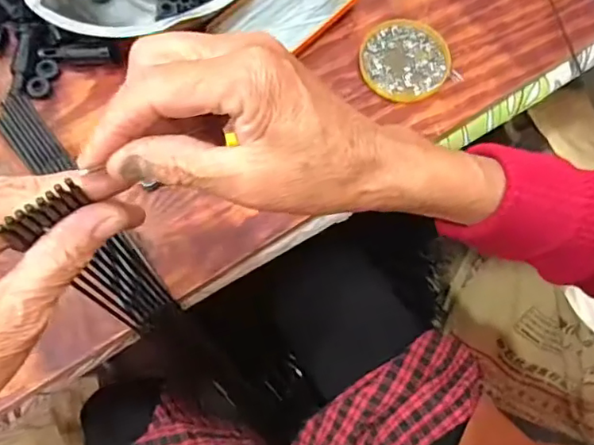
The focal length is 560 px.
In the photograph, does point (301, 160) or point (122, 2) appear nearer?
point (301, 160)

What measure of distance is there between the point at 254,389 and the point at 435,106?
799 mm

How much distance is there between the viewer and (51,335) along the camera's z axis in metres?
0.433

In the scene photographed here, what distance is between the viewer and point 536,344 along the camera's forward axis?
100.5 cm

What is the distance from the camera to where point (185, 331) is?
1.133 meters

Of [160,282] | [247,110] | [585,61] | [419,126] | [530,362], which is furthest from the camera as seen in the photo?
[530,362]

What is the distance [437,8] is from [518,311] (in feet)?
2.139

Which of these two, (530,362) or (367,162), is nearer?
(367,162)

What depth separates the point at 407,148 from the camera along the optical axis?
0.262 metres

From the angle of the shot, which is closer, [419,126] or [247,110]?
[247,110]

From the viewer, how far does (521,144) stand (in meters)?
0.837

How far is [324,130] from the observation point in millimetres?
240

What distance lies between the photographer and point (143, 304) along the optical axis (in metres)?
0.435

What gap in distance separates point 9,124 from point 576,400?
39.66 inches

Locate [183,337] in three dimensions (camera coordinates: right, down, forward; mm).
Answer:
(-224, 231, 1132)

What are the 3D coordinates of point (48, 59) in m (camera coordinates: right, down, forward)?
(-0.220, -0.146, 0.520)

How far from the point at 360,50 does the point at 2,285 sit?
1.286ft

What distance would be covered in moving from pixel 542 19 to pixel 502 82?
0.096 meters

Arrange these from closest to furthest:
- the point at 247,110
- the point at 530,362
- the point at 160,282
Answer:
the point at 247,110, the point at 160,282, the point at 530,362

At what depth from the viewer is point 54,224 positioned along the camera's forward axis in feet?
0.824

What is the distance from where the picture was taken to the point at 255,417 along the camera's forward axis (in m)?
1.127

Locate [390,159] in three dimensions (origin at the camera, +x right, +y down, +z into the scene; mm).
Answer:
(44, -29, 256)

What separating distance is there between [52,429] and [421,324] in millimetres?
704
